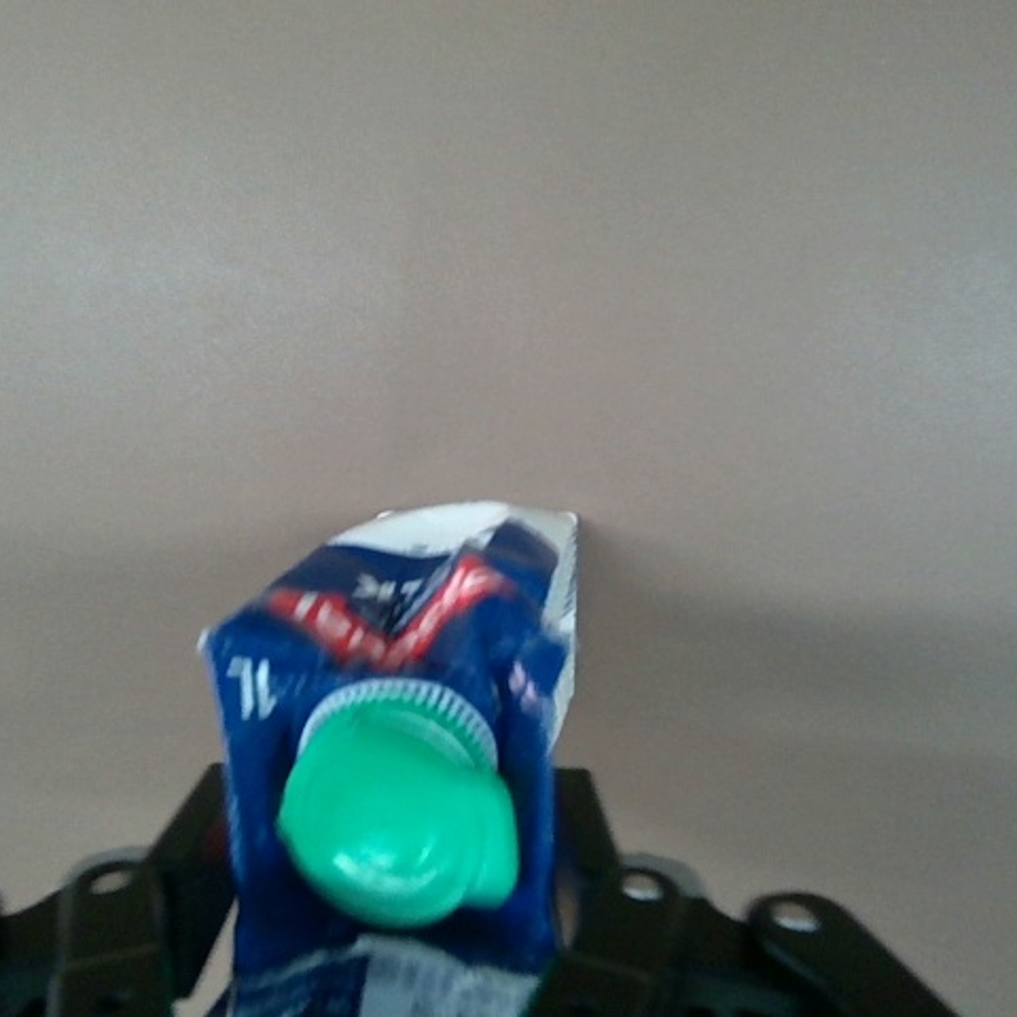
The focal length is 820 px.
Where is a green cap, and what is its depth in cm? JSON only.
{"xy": [399, 810], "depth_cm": 12.6}
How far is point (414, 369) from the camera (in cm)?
30.4
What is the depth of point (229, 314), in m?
0.309
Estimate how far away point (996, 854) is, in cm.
29.9
